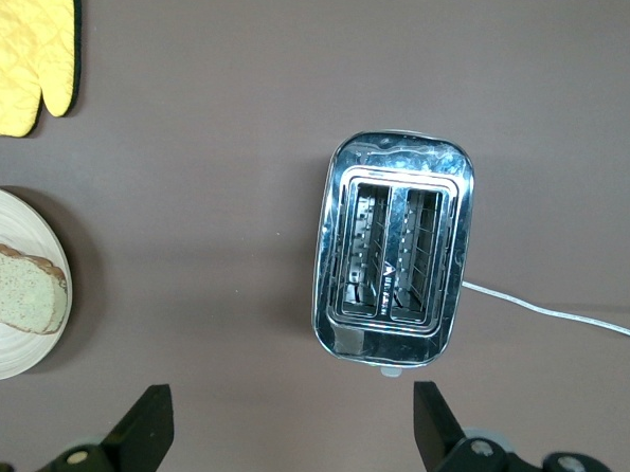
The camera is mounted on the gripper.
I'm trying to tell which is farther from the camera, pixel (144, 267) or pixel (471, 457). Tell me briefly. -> Pixel (144, 267), it's more distant.
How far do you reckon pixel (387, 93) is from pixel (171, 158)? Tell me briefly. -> That's roughly 0.331 meters.
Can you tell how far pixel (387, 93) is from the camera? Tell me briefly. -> About 0.583 meters.
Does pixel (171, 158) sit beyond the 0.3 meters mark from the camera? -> yes
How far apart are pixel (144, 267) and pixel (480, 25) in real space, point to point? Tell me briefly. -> Around 0.604 meters.
